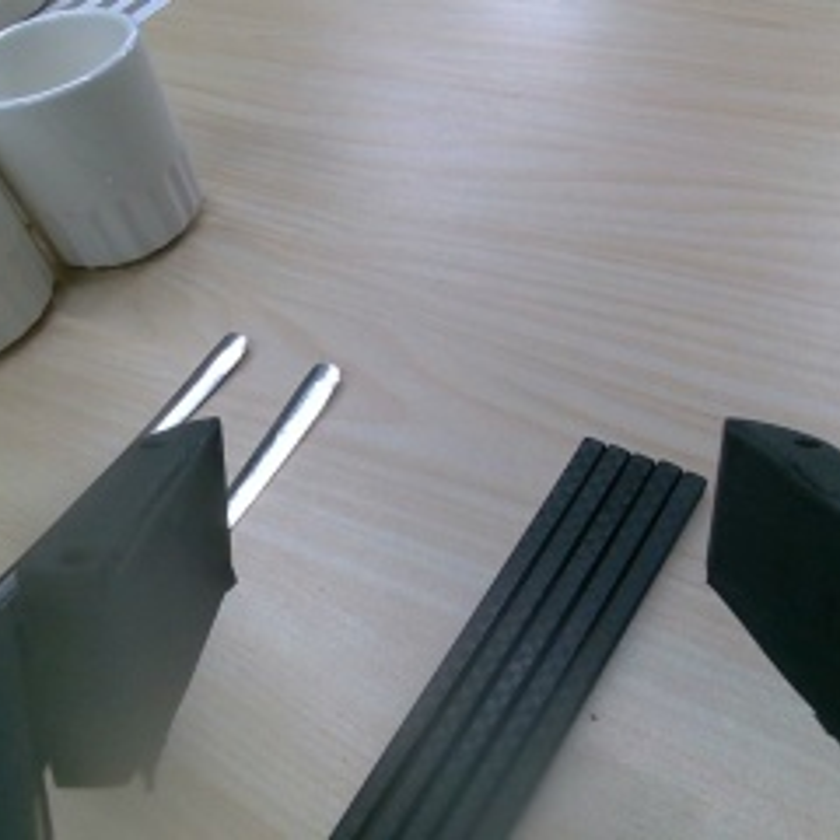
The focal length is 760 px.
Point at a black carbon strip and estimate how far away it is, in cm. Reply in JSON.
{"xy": [460, 768], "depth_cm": 15.3}
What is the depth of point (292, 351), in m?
0.238
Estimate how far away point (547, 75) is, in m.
0.318
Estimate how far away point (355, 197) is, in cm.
28.3
